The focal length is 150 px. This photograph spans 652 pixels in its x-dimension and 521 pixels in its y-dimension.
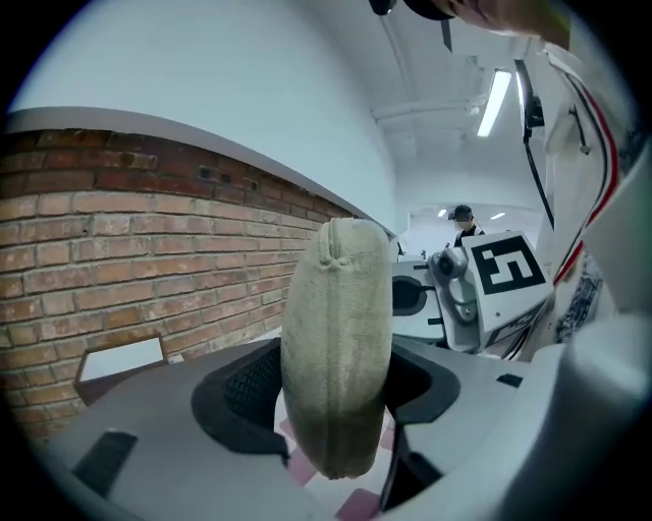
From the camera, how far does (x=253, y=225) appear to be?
1.826 feet

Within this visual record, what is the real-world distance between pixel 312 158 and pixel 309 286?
2.311ft

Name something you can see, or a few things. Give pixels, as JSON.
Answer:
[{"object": "beige glasses case", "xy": [336, 305]}]

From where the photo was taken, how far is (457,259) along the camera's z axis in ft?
0.35

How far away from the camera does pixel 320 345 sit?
0.259ft

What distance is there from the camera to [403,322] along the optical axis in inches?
4.99

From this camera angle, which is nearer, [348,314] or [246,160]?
[348,314]

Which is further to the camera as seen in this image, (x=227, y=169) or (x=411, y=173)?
(x=411, y=173)

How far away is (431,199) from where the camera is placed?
2498 mm

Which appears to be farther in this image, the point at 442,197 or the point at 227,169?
the point at 442,197

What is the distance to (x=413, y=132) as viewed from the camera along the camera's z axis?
5.509 ft

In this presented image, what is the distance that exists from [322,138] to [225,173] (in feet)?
1.63

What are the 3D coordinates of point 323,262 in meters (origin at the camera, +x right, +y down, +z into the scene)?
(-0.001, -0.001, 0.086)

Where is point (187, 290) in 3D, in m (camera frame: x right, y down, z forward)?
(-0.415, 0.080, 0.374)

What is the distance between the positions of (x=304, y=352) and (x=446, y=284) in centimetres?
13.3

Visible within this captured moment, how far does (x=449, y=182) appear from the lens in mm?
2221

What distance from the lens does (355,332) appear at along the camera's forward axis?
0.254 ft

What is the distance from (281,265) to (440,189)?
10.631 feet
